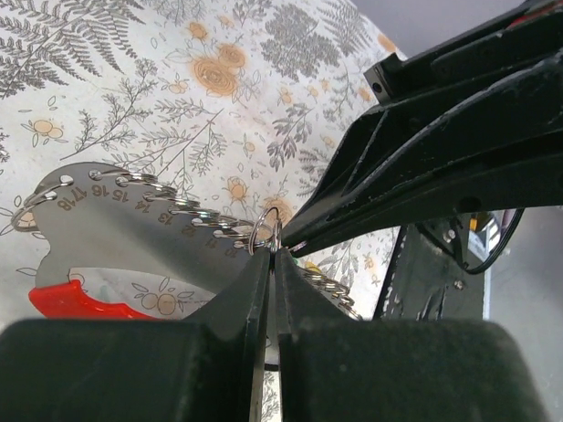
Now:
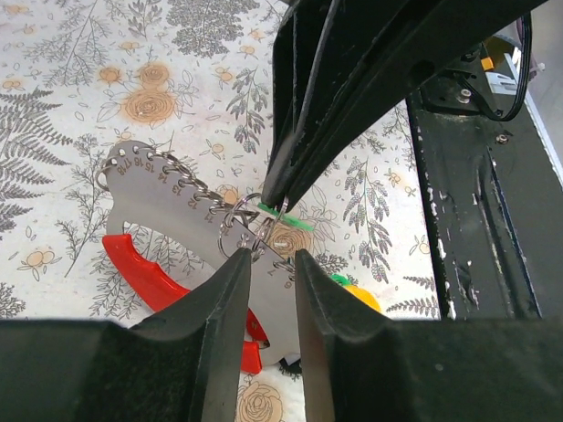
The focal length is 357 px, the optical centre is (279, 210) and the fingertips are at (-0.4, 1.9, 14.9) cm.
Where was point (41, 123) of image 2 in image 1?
[118, 25]
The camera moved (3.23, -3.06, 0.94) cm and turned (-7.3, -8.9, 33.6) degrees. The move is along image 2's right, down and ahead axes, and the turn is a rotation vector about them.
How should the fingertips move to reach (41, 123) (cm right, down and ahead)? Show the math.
Same point in image 1: (118, 25)
Lens distortion: small
With the camera's turn undone = (118, 25) rotated by (7.3, 8.9, -33.6) degrees = (87, 89)
Parallax in x = 87 - 41 = 46 px
Pixels from centre = 87 - 279 = -192 px
Depth = (focal length * move right - pixels from centre * move ahead) / parallax = (357 * 3.23 - (-192) * 0.94) / 46 = (1153.11 - (-180.48)) / 46 = 1333.59 / 46 = 29.0 cm
Right of the camera: about -19.7 cm
Down from the camera: about -7.1 cm
Offset = (right, down, depth) - fingertips = (-19.7, -7.1, 29.0) - (-0.4, 1.9, 14.9) = (-19.3, -9.0, 14.1) cm
Between the fingers? no
